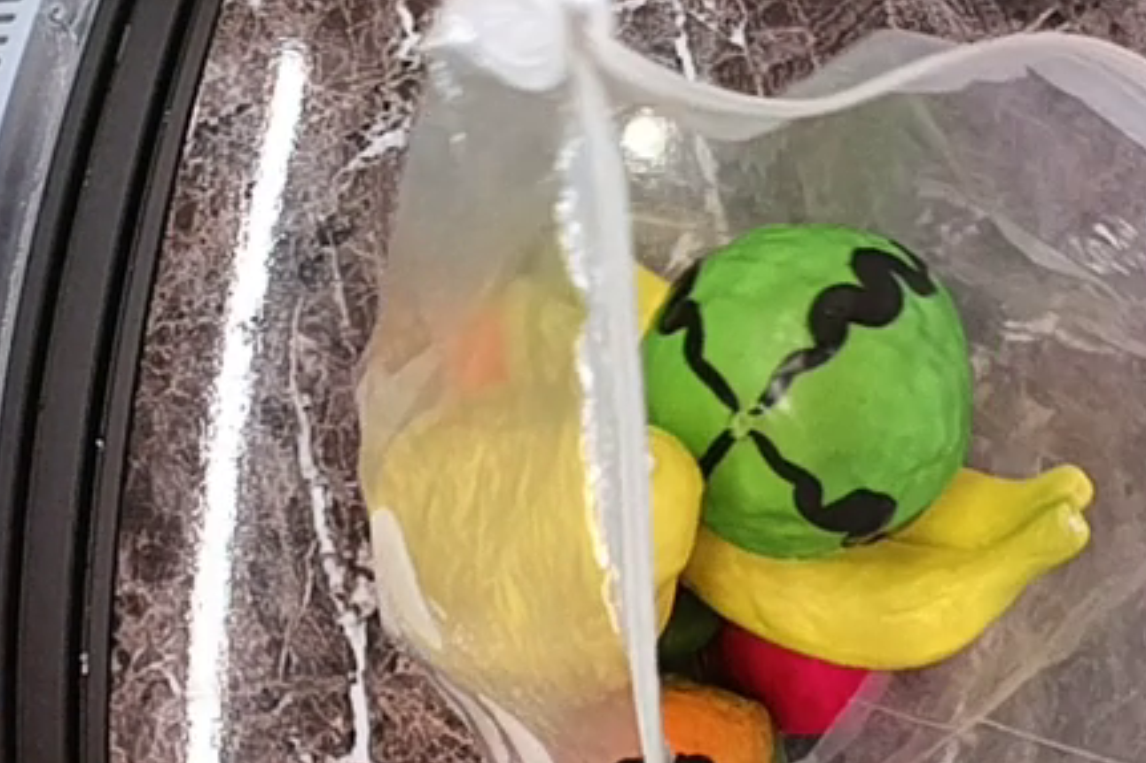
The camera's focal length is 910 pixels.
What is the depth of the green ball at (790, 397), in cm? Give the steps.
True span: about 6.3 cm
Edge pixels: (691, 451), (954, 310)
Apparent span = sqrt((954 - 691)^2 + (451 - 310)^2) = 298 px
Distance from the camera = focal length * true span / apparent span = 910 * 6.3 / 298 = 19.2 cm
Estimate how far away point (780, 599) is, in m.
0.220
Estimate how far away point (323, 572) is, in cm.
30.3
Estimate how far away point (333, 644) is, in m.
0.299
